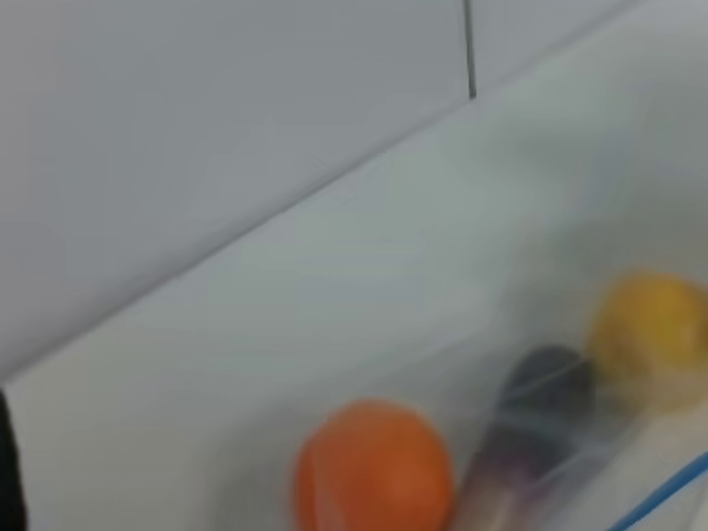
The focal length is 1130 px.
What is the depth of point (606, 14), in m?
0.877
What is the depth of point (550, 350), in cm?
65.3
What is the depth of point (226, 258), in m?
0.754
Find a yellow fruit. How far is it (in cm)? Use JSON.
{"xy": [660, 337], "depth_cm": 61.3}
